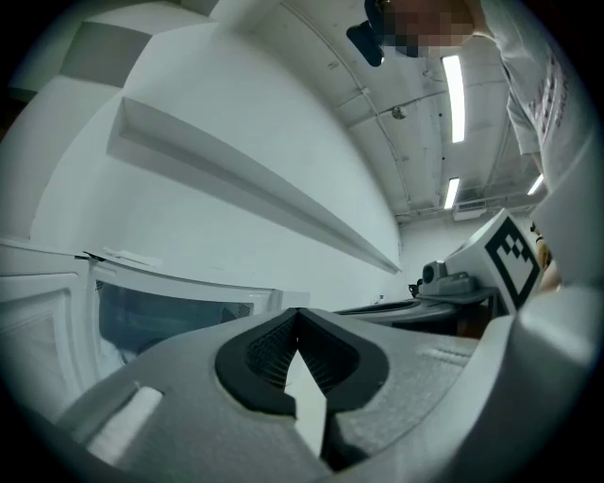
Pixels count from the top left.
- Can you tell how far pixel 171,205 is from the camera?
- 418 millimetres
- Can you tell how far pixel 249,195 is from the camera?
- 672 millimetres
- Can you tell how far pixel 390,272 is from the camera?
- 2963 millimetres
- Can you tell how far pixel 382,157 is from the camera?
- 2071 millimetres
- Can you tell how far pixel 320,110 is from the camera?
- 1099 millimetres
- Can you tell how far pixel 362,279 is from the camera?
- 1608 millimetres
